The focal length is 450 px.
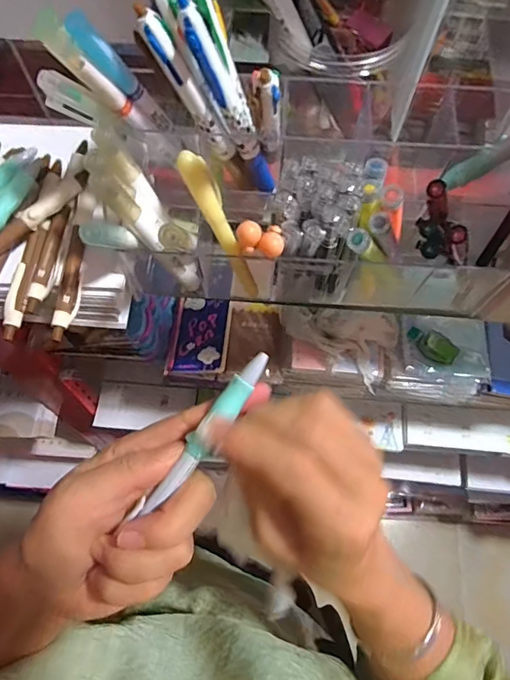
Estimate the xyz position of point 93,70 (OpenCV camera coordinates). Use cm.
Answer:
(-8.1, -13.6, 23.7)

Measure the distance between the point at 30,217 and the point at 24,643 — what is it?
260 mm

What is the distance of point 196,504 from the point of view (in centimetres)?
21.7

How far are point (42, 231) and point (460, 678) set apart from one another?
0.404 m

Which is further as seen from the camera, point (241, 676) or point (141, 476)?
point (241, 676)

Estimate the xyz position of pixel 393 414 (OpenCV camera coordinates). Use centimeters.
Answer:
(20.2, 11.0, 64.6)

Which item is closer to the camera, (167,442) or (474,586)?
(167,442)

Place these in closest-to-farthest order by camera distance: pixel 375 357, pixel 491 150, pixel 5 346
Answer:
pixel 491 150
pixel 375 357
pixel 5 346

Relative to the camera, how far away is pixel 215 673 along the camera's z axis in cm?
27.5

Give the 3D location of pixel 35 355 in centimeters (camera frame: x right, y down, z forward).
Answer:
(-31.1, 2.4, 64.6)

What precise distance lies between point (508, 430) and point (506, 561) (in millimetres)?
978

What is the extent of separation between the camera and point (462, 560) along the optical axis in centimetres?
124.8

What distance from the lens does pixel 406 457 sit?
88.0cm

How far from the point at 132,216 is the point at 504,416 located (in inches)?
23.37

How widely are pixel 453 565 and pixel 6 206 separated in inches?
54.93

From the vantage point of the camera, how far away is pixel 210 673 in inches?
10.88

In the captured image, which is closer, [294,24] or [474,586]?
[294,24]

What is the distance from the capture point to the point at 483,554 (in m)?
1.278

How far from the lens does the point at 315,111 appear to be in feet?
1.379

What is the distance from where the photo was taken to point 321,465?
19.5 centimetres

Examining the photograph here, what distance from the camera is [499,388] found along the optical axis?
50.0 centimetres

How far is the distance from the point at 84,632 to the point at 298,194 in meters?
0.304

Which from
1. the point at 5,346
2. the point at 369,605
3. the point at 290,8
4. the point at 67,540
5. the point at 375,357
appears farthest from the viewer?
the point at 5,346
